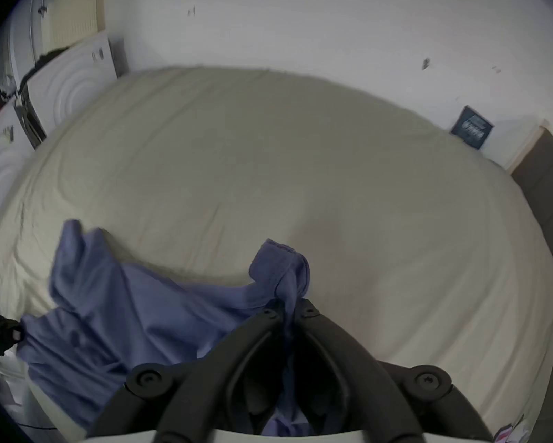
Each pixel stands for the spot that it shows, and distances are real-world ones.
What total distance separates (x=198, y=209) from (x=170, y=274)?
0.283ft

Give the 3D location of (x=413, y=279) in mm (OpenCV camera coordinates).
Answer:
(166, 72, 193)

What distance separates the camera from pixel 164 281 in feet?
0.577

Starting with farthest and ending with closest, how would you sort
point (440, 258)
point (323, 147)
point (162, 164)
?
point (323, 147) → point (162, 164) → point (440, 258)

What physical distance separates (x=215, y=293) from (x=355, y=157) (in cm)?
29.2

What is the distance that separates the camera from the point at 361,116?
1.301 feet

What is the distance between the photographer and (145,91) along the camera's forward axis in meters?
0.472

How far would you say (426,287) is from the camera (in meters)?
0.186

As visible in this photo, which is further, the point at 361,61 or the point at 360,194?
the point at 361,61

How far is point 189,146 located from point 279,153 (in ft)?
0.509

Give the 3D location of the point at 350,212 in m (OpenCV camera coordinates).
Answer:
(0.095, -0.012, 0.241)

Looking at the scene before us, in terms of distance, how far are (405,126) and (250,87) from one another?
1.410 ft

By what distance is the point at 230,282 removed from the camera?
0.627 feet

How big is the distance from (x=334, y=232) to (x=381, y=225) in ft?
0.229

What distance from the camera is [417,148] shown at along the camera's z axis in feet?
1.132

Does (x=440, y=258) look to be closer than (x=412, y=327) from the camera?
No

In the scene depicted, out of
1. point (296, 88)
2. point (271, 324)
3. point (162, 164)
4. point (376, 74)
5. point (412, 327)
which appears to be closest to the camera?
point (271, 324)

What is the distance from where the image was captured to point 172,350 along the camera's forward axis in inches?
5.33

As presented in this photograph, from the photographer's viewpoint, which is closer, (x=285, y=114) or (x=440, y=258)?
(x=440, y=258)

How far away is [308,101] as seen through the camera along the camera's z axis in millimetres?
411

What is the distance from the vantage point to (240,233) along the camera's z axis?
220 millimetres

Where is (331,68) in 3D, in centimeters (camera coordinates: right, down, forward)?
(19.2, -56.9, 56.0)

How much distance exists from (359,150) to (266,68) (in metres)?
0.615
